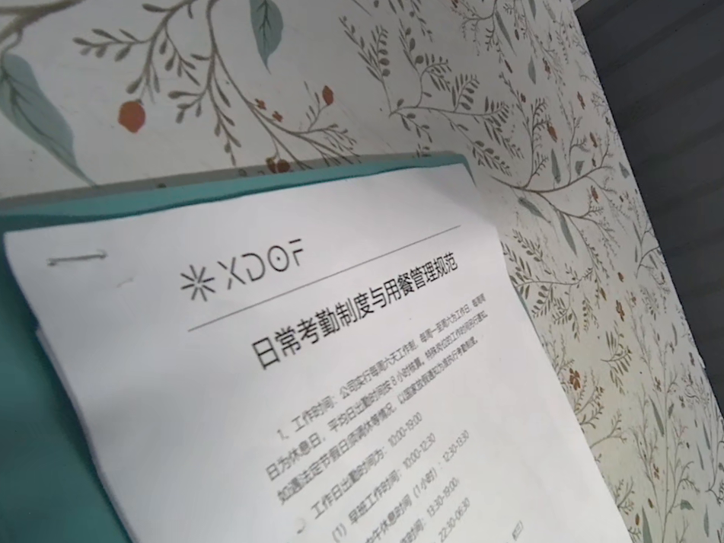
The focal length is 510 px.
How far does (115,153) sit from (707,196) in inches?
25.24

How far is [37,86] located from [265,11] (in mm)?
95

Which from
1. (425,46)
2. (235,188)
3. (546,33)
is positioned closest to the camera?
(235,188)

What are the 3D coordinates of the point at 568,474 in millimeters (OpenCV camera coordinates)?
(111, 102, 252)

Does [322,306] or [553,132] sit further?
[553,132]

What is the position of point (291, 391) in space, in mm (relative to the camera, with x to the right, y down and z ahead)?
(-20, 35, 166)

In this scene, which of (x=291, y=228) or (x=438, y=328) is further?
(x=438, y=328)

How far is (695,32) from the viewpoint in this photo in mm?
556

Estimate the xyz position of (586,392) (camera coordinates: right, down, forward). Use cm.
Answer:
(14.7, 7.4, 30.8)

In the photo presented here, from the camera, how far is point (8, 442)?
122 mm

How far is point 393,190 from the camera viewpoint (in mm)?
231

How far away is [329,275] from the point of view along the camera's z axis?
192 millimetres

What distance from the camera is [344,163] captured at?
224 millimetres

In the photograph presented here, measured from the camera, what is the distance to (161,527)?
0.429 ft

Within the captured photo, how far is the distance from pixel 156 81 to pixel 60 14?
25 mm

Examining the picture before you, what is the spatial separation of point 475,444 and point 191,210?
0.139 m

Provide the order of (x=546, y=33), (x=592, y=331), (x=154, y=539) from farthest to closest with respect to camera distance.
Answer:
(x=546, y=33) > (x=592, y=331) > (x=154, y=539)

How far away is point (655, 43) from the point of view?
1.929 feet

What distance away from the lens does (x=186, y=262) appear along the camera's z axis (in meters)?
0.158

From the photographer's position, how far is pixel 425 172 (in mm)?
252

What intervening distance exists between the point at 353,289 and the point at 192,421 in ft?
0.242

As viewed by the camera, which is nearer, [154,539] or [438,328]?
[154,539]

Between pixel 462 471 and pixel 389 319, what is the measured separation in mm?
66
